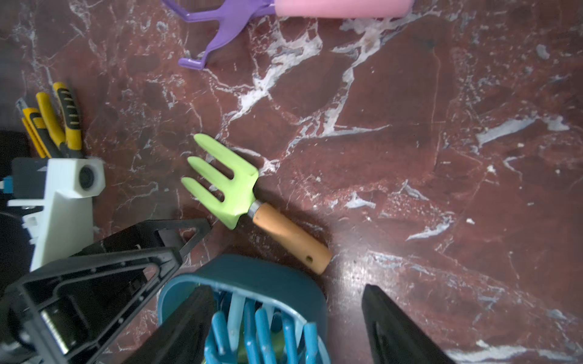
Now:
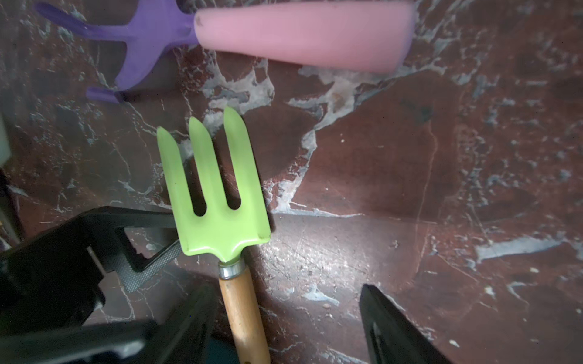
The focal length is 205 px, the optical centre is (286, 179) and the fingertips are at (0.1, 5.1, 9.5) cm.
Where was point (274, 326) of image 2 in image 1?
[321, 239]
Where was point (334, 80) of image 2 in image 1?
[365, 30]
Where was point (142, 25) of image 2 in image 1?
[231, 6]
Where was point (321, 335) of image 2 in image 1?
[361, 240]
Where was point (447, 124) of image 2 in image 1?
[446, 48]
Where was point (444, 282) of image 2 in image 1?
[456, 168]
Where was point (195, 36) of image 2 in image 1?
[273, 6]
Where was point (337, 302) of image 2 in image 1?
[373, 205]
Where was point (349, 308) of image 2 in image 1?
[384, 208]
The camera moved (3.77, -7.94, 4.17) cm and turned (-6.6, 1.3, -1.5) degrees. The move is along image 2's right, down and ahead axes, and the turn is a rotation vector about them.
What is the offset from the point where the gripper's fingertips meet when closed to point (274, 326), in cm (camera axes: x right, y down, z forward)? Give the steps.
In image 1: (321, 239)
Lens distortion: small
Corrected for the turn = (321, 239) rotated by (6.6, -1.3, 1.5) degrees = (314, 215)
Disparity in y = 215 - 326 = -111 px
Pixels from centre = 215 - 179 = 36 px
Depth = (focal length * move down - pixels from centre * move ahead) / disparity = (205 * (-7.94) - 36 * 4.17) / (-111) = (-1627.7 - 150.12) / (-111) = -1777.82 / (-111) = 16.0 cm
Right of the camera ≈ -0.9 cm
Down from the camera ≈ 10.8 cm
Offset = (right, down, depth) - fingertips = (-0.9, 10.8, 16.0) - (0.1, 5.1, 9.5) = (-1.0, 5.7, 6.5) cm
Is that point where the fingertips would close? no
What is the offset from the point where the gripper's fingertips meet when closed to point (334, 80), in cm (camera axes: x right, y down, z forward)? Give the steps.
In image 1: (365, 30)
Lens distortion: small, but non-square pixels can throw off triangulation
Depth by eye ≈ 11.3 cm
Right of the camera ≈ 2.7 cm
Down from the camera ≈ -5.1 cm
Offset = (right, down, depth) - fingertips = (2.7, -5.1, 11.3) - (0.1, 5.1, 9.5) = (2.6, -10.2, 1.8) cm
Is that point where the fingertips would close? no
